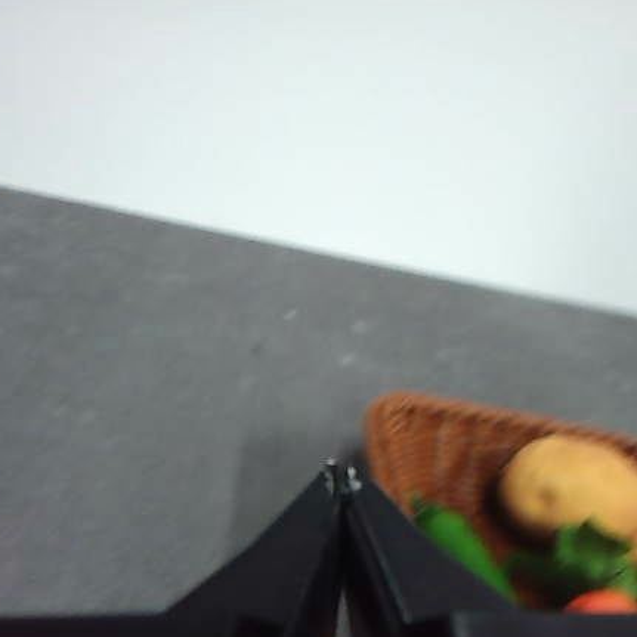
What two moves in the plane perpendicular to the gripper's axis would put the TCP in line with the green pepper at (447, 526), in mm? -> 51 millimetres to the right and 127 millimetres down
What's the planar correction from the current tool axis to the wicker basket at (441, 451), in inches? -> 2.3 inches to the right and 4.9 inches down
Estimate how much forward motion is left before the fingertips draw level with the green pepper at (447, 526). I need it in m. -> 0.174 metres
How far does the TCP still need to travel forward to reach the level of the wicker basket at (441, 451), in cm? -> 24.4 centimetres
